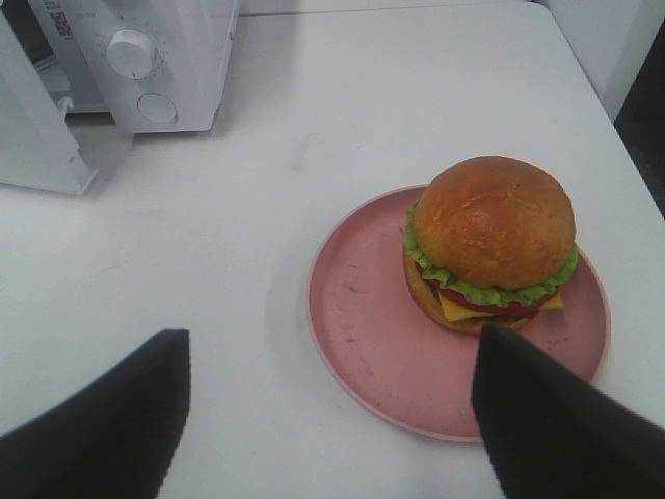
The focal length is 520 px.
How far do you reckon the spot at pixel 127,292 is from the pink plate at pixel 364,344 (m)? Tell me briefly.
Answer: Looks like 0.195 m.
Between the spot at pixel 247,164 and the spot at pixel 593,29, how far is it (m)? Tell me briefly.
Answer: The distance is about 0.409 m.
What depth does the camera see the pink plate at pixel 364,344 at (m)? Tell me briefly.
Answer: That's 0.379 m.
Camera-to-spot at pixel 366,169 range (m)? Tell me briefly.
Answer: Around 0.493 m.
dist the spot at pixel 450,442 to the spot at pixel 366,169 (m)? Tell me briefly.
Answer: Looks like 0.252 m.
How far apart are the spot at pixel 63,469 and the spot at pixel 165,224 in real space, point to point (m)? Tell me briefly.
Answer: The distance is about 0.412 m.
